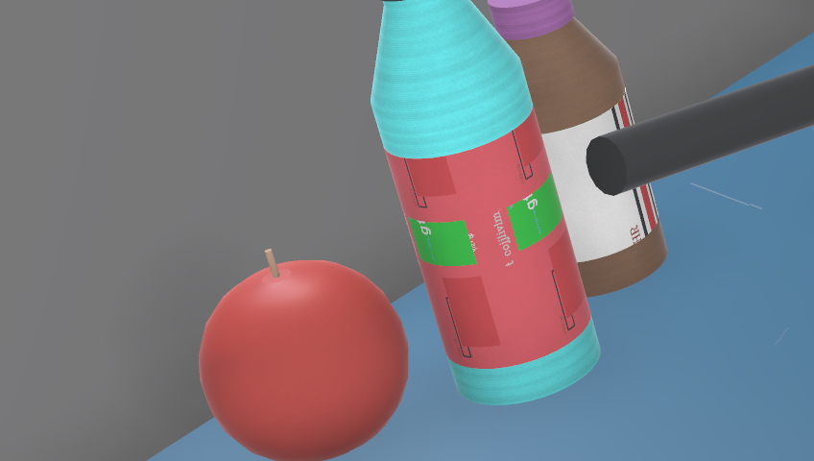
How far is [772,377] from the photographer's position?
3.105 feet

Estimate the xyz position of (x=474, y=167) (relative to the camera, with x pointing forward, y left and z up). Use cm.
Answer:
(94.5, -2.3, 2.1)

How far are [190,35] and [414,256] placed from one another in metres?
0.143

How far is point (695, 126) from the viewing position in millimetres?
995

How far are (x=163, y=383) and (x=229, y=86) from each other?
0.368 feet

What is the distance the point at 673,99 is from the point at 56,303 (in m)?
0.314

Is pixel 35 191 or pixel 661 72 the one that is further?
pixel 661 72

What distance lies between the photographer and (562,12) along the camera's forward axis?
1014 mm

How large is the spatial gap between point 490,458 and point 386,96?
12.9cm

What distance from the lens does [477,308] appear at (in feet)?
3.174

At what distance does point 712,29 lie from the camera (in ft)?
3.887

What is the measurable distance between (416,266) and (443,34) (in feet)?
0.580

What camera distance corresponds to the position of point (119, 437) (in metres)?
1.012

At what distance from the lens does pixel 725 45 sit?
46.89 inches

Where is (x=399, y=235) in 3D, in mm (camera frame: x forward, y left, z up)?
(1086, 3, -2)

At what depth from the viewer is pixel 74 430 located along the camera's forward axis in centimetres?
99.9

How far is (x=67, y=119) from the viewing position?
3.212 ft

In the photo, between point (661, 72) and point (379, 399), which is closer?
point (379, 399)

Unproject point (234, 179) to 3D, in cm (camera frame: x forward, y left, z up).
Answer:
(103.0, 6.4, 1.9)

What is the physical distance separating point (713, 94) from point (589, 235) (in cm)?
18.0
